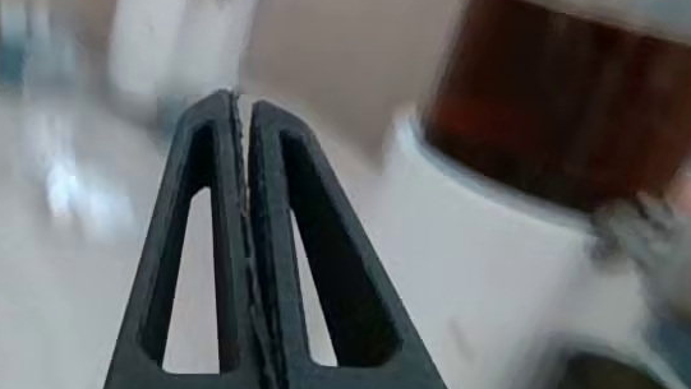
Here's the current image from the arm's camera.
the depth at the surface at (635, 58)?
56.4 cm
Give an estimate of the distance between the surface at (658, 116) and the surface at (239, 52).
79.8 cm
Using depth, how far is the surface at (635, 58) from the surface at (468, 241)?
15.4 cm
Does the surface at (658, 116) sit beyond the 30 cm mark from the camera? Write 1 for yes and 0 for no.
1
